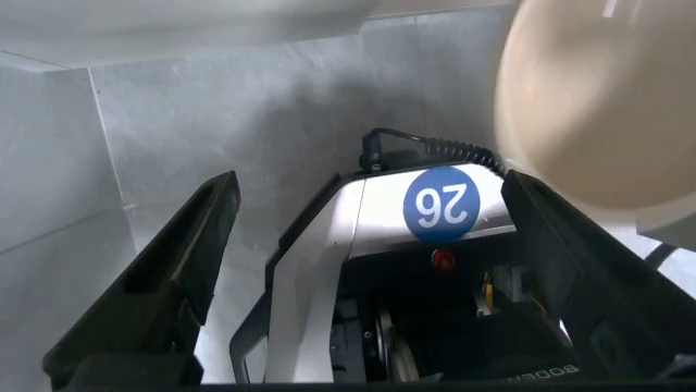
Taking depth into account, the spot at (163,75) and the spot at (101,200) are twenty-two centimetres apart.
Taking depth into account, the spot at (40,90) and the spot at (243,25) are twenty-nine centimetres apart.
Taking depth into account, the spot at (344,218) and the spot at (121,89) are forty-two centimetres apart.
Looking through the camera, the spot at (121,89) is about fifty-five centimetres away.
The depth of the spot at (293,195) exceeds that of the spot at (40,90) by eighteen centimetres.
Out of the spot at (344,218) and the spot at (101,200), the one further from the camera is the spot at (101,200).
